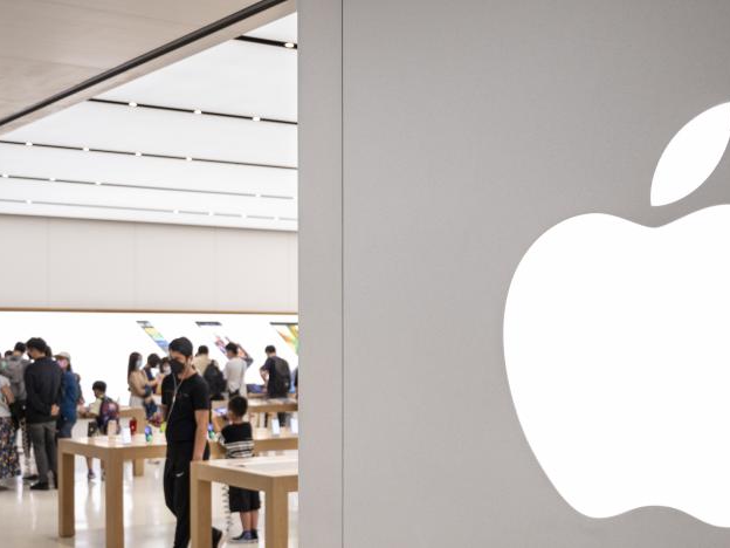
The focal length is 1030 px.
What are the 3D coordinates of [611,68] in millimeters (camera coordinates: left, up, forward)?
(-674, 562, 2783)

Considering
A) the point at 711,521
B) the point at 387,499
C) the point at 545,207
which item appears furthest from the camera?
the point at 387,499

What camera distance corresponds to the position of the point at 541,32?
3.02m

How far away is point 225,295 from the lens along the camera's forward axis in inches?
733

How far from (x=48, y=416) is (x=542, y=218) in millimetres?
9752

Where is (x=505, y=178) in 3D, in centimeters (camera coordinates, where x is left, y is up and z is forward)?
(-43, 29, 314)

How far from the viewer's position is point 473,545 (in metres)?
3.22

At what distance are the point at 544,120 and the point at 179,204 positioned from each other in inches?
487

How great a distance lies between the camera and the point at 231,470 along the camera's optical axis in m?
6.64

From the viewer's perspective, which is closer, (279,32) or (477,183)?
(477,183)

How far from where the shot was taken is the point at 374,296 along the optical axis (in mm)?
3736

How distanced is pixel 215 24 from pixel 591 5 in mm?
2864

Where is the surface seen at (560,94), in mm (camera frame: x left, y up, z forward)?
(-566, 519, 2944)

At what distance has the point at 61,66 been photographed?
623cm

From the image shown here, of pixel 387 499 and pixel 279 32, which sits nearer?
pixel 387 499

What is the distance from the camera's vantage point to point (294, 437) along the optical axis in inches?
384

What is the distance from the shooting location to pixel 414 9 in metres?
3.57

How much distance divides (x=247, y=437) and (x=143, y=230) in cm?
1092

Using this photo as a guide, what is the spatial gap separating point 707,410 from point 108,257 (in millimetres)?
15675

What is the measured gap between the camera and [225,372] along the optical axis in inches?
574

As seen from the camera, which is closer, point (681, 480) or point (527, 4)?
point (681, 480)

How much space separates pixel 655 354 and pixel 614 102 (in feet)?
2.27

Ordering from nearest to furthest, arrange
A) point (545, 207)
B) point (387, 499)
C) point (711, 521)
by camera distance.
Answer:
point (711, 521)
point (545, 207)
point (387, 499)
